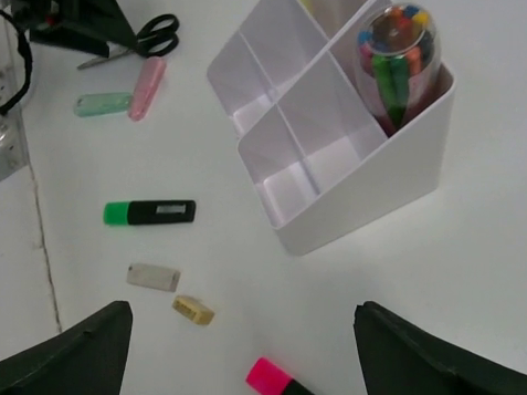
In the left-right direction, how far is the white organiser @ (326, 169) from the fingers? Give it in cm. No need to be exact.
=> 8 to the right
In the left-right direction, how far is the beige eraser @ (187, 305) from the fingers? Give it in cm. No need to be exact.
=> 5 to the left
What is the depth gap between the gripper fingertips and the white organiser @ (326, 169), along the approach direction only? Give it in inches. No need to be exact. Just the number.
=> 10
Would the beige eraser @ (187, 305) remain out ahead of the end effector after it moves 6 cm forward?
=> yep
